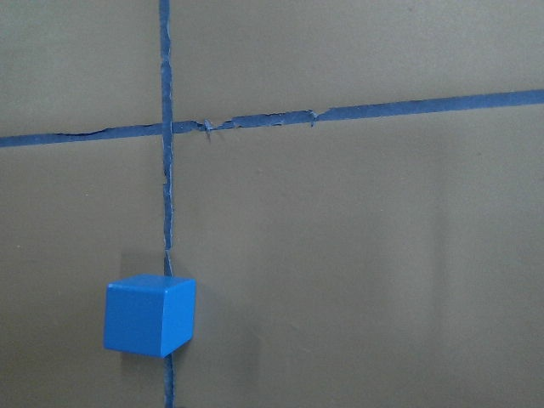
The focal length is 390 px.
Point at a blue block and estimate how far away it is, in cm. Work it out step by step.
Location: (150, 308)
Edge pixels: (105, 312), (193, 318)
Apparent size = sqrt((193 - 105)^2 + (318 - 312)^2) = 88 px
Actual size: about 6.7 cm
Distance from the camera = focal length * actual size / apparent size = 390 * 6.7 / 88 = 29.7 cm
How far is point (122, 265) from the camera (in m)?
0.346
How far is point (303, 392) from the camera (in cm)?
30.6
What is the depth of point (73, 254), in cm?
35.8
